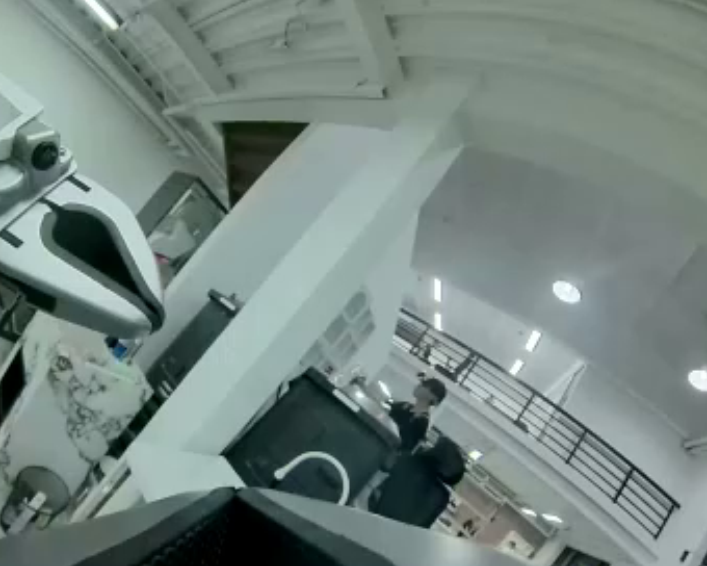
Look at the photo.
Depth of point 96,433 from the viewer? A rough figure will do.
It's about 84 centimetres away.
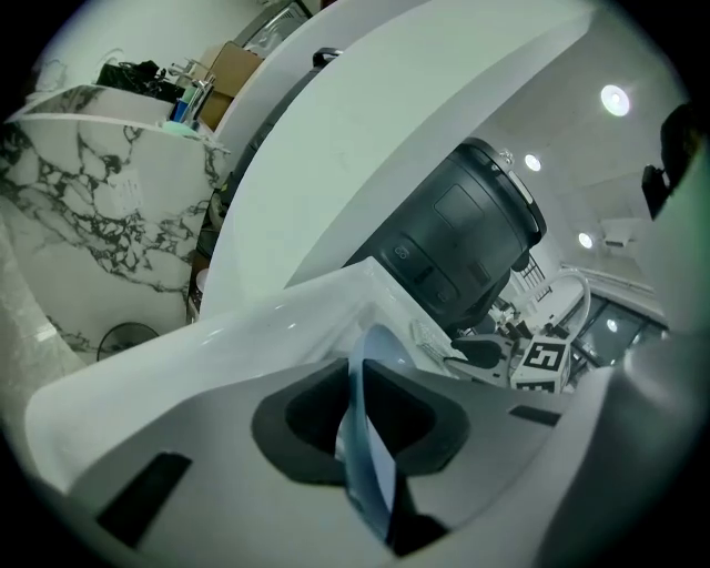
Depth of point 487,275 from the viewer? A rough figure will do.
It's about 53 centimetres away.
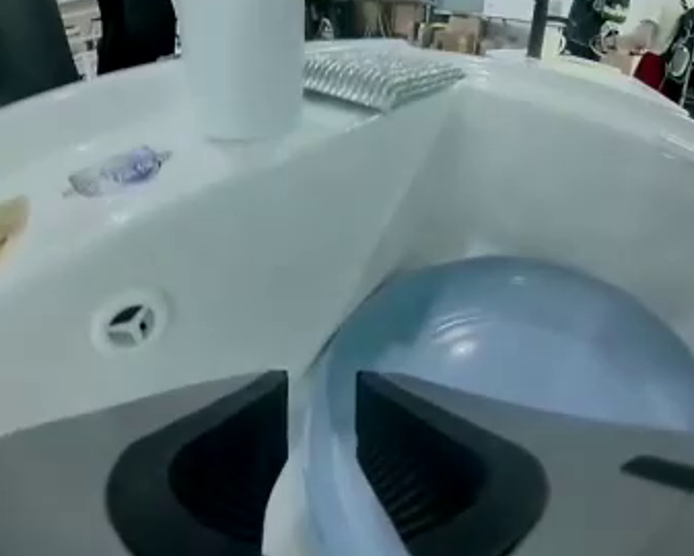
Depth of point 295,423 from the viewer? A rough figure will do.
It's about 18 centimetres away.
